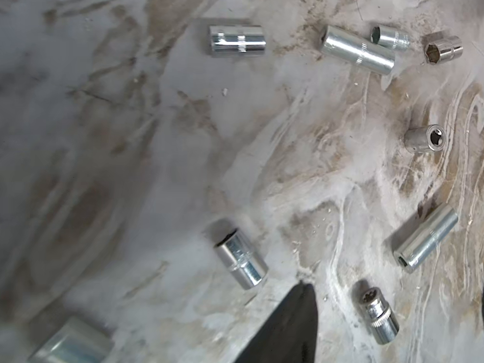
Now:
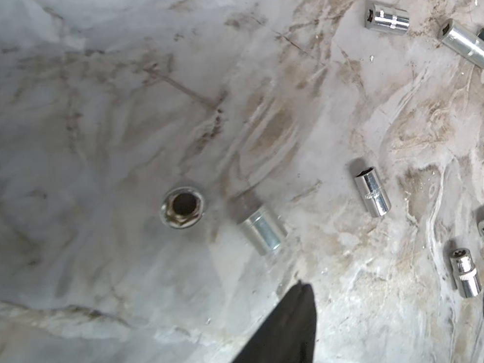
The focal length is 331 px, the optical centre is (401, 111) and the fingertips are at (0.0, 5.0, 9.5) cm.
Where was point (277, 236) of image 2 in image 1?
[95, 355]
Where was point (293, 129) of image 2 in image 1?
[115, 207]
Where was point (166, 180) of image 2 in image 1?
out of view
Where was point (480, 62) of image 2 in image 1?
[374, 67]
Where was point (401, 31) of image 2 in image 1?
[257, 52]
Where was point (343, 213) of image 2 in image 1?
[205, 291]
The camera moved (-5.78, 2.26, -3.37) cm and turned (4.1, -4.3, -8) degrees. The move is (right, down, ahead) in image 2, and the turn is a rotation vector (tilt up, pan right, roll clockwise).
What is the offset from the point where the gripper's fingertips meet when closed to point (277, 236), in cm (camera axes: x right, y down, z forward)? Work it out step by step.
In image 1: (95, 355)
Lens distortion: small
Without the rotation = (95, 355) rotated by (-4.1, 4.3, 8) degrees = (93, 331)
Shift in x = 93 - 277 = -184 px
Pixels from centre = 93 - 401 = -308 px
Depth = (focal length · move right - pixels from centre · move ahead) / shift = (331 · (-5.78) - (-308) · (-3.37)) / (-184) = (-1913.18 - 1037.96) / (-184) = -2951.14 / (-184) = 16.0 cm
Right of the camera ≈ -6.0 cm
Down from the camera ≈ 5.7 cm
Offset = (right, down, depth) - fingertips = (-6.0, 5.7, 16.0) - (0.0, 5.0, 9.5) = (-6.0, 0.7, 6.5) cm
If I closed now, would that point be between the fingertips? no
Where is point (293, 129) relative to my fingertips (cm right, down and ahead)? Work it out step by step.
In image 1: (115, 207)
Lens distortion: small
Without the rotation = (115, 207) rotated by (-4.1, 4.3, 8) degrees = (140, 189)
Shift in x = 140 - 293 = -153 px
Pixels from centre = 140 - 401 = -261 px
Depth = (focal length · move right - pixels from centre · move ahead) / shift = (331 · (-5.78) - (-261) · (-3.37)) / (-153) = (-1913.18 - 879.57) / (-153) = -2792.75 / (-153) = 18.3 cm
Right of the camera = (x - centre x) · depth / focal length = (293 - 401) · 18.3 / 331 = -6.0 cm
Down from the camera = (y - centre y) · depth / focal length = (129 - 111) · 18.3 / 331 = 1.0 cm
Offset = (right, down, depth) - fingertips = (-6.0, 1.0, 18.3) - (0.0, 5.0, 9.5) = (-6.0, -4.0, 8.8) cm
If I closed now, would that point be between the fingertips? no
